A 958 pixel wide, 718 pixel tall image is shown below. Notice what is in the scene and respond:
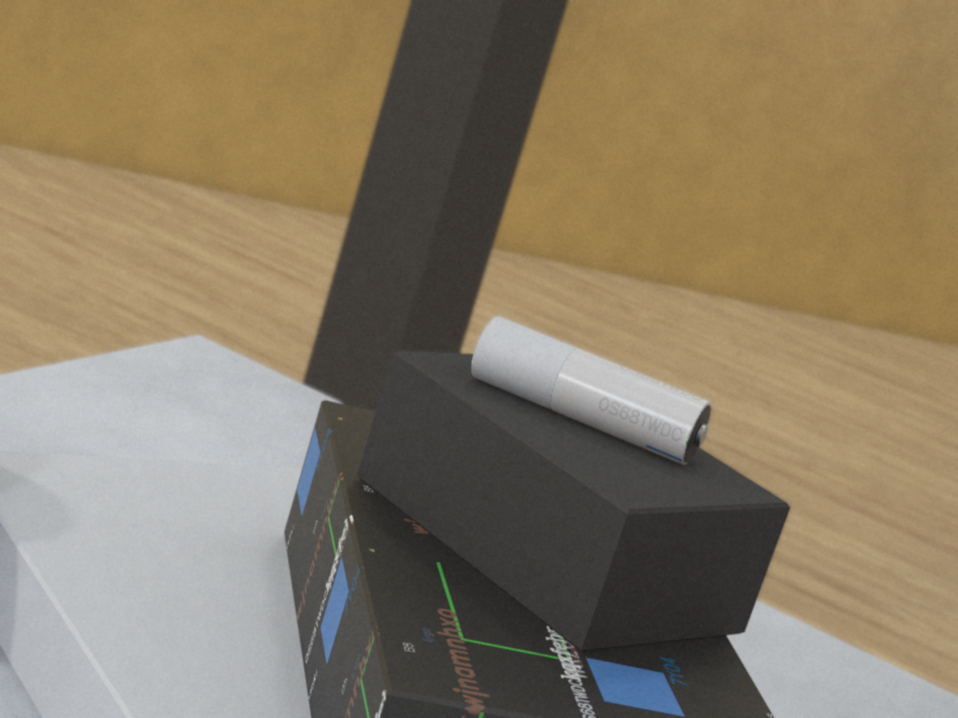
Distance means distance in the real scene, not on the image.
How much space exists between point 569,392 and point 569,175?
10.811 feet

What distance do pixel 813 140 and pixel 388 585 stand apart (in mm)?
3513

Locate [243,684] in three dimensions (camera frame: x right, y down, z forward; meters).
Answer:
(-0.049, 0.068, 0.407)

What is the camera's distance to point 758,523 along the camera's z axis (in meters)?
0.398

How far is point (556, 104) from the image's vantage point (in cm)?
361.8

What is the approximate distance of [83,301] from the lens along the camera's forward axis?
2.693m

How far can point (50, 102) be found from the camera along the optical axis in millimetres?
3353

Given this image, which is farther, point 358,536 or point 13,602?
point 13,602

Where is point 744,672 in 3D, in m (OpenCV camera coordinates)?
(0.054, 0.063, 0.393)

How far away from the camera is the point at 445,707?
0.343m

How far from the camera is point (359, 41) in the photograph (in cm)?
346.8

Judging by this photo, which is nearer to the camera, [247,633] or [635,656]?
[635,656]

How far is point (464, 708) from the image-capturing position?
34.4 centimetres

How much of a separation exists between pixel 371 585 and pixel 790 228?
3546mm

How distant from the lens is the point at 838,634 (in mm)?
2343

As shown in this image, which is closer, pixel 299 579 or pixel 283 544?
pixel 299 579

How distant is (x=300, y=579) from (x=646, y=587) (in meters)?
0.099

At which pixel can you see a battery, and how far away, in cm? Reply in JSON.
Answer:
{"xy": [591, 390], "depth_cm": 40.4}
